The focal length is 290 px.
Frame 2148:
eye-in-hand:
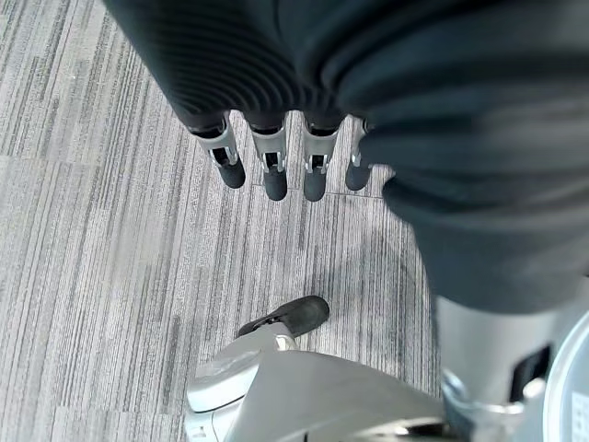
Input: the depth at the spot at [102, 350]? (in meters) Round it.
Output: 0.51
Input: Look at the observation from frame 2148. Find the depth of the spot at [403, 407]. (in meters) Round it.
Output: 0.11
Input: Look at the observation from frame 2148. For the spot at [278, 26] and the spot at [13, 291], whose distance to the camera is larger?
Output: spot at [13, 291]
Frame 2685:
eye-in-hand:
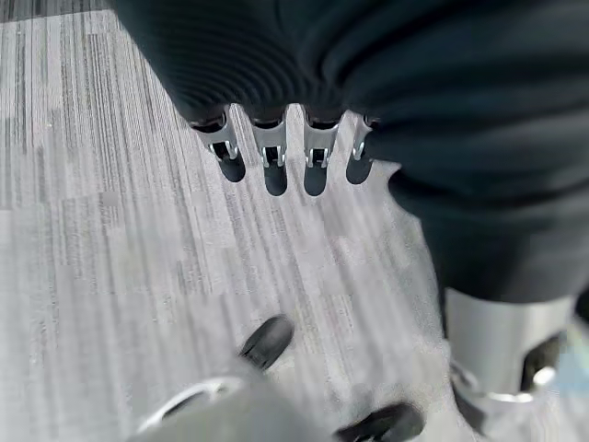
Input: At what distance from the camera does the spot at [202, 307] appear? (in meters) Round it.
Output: 0.54
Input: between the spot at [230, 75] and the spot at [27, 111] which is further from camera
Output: spot at [27, 111]
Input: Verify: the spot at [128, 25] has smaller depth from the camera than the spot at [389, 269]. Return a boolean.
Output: True
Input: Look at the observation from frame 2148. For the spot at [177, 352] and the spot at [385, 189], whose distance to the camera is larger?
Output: spot at [177, 352]
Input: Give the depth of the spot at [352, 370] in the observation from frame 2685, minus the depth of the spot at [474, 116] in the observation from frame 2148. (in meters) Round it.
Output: 0.50
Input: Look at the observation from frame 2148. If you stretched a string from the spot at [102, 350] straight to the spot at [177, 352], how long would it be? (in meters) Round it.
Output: 0.13
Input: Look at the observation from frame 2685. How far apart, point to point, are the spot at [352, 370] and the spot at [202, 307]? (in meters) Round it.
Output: 0.31
